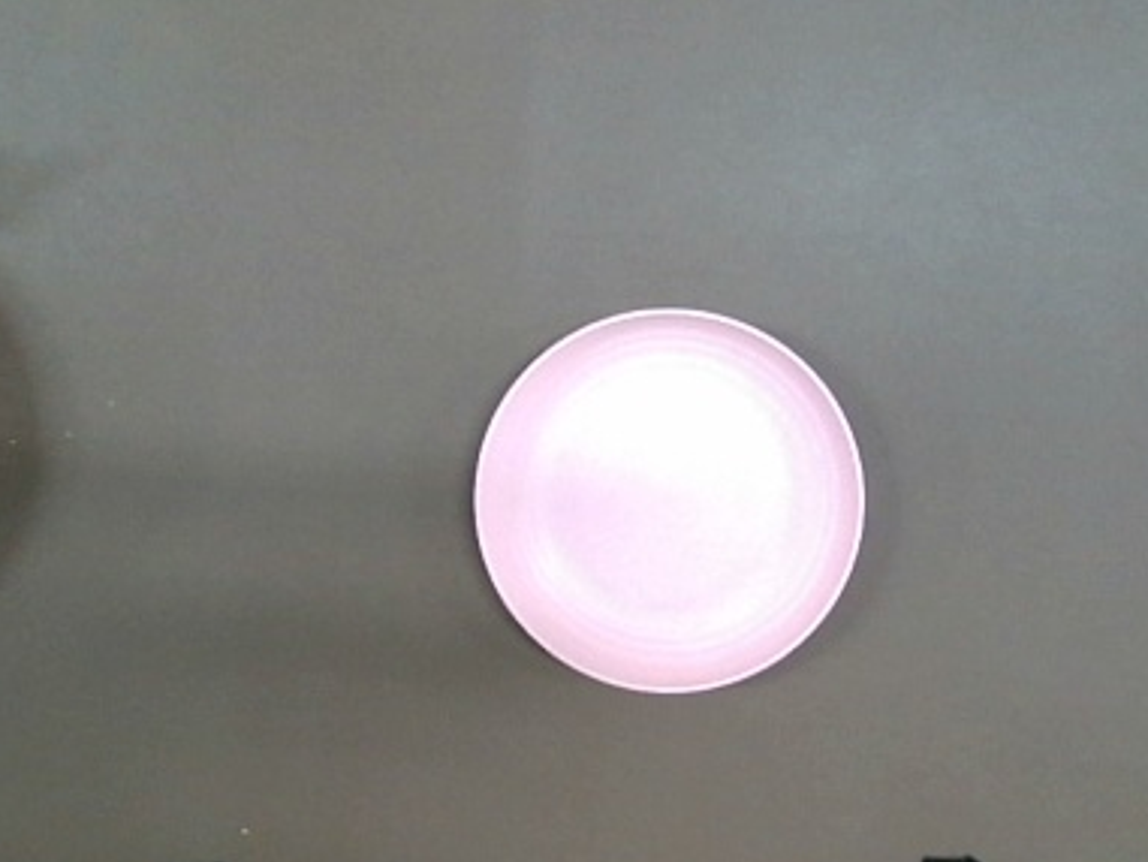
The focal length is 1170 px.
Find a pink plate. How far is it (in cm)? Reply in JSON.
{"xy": [670, 468], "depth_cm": 60.3}
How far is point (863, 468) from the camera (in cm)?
60.6
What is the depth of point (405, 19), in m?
0.583
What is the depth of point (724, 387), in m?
0.594
